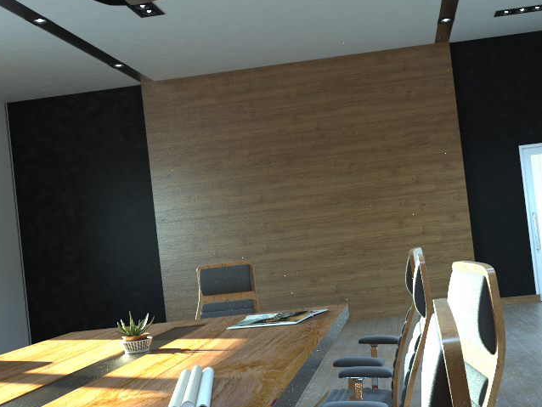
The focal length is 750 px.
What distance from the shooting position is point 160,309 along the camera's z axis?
11014 mm

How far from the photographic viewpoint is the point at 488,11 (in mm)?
9013

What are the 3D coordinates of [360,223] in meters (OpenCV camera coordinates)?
(1.25, 0.27, 10.44)

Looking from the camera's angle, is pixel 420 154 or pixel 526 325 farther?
pixel 420 154

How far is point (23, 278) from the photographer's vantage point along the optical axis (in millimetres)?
11392

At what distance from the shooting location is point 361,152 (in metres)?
10.5

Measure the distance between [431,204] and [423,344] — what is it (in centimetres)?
800

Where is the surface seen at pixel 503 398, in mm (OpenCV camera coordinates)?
(1566, 1319, 4953)

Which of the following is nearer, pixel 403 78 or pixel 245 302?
pixel 245 302

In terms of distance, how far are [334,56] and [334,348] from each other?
4.40 m

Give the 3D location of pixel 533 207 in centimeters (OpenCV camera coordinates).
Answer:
(362, 6, 1014)

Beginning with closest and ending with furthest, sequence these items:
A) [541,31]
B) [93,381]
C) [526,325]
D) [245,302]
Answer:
[93,381] → [245,302] → [526,325] → [541,31]

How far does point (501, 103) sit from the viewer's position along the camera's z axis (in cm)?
1025

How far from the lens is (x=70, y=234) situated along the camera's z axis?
11289 mm

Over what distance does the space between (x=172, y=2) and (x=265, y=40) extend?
1.97 m

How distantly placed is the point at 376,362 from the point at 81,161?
8.78m

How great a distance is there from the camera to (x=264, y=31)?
9.01 metres

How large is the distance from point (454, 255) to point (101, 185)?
519 centimetres

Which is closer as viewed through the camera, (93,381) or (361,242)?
(93,381)

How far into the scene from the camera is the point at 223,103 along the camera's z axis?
35.6 ft

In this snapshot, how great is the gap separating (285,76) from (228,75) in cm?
82

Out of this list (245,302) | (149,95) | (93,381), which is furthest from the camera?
(149,95)

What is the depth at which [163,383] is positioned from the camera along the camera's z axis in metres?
2.56
